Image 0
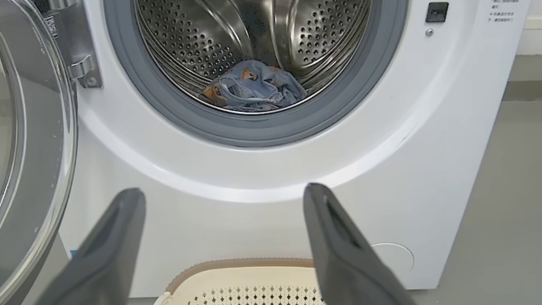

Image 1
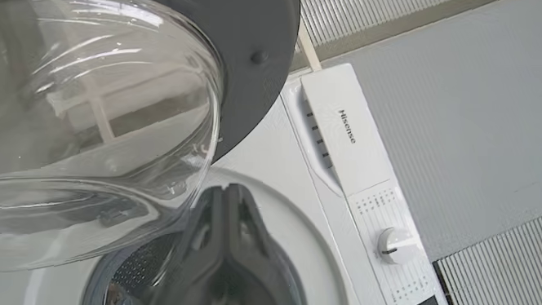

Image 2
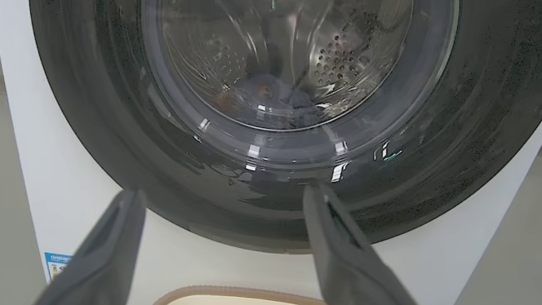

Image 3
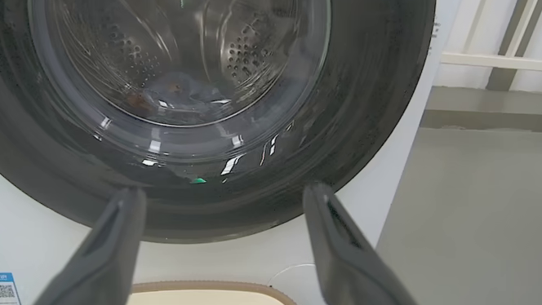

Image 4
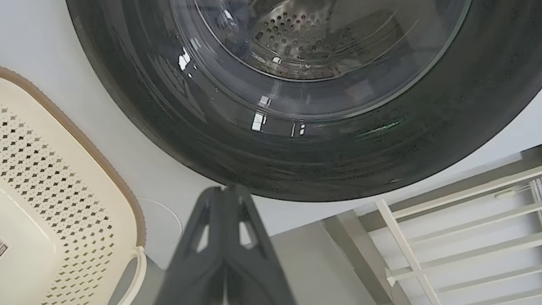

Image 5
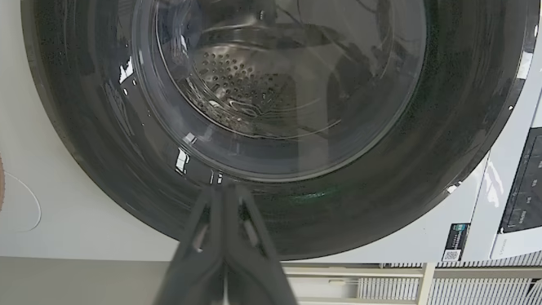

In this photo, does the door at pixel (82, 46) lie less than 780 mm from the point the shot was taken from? yep
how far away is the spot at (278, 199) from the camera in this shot 435 mm
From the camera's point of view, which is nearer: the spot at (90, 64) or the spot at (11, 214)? the spot at (90, 64)
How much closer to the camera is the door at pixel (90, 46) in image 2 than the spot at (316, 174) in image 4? 106 mm
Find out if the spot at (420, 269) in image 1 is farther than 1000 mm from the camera nope
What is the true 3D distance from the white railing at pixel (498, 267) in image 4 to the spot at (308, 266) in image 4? 830 mm
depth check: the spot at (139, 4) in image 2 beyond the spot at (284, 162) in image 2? nope
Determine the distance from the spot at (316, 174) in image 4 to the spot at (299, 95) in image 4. 90 mm
